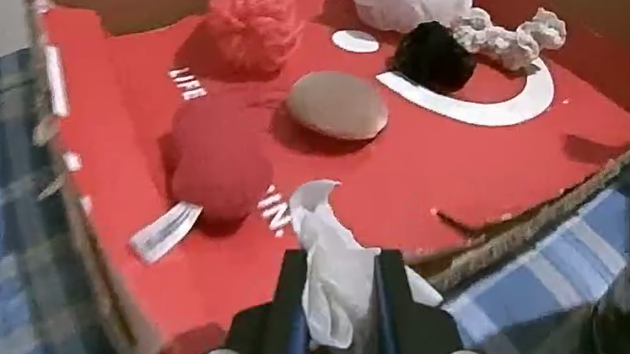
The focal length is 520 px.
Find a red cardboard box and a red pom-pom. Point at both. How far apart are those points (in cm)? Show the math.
Red cardboard box: pixel (508, 174), depth ~ 26.5 cm
Red pom-pom: pixel (253, 18), depth ~ 28.3 cm
Gap in the image plane ~ 16.3 cm
Depth gap = 28.3 - 26.5 = 1.8 cm
Straight-line distance = sqrt(gap in the image plane**2 + depth gap**2) = sqrt(16.3**2 + 1.8**2) = 16.4 cm
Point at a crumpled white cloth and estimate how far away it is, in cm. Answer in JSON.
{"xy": [336, 276], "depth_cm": 11.6}
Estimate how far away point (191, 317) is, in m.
0.172
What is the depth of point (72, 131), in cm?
21.3
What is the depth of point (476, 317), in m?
0.203
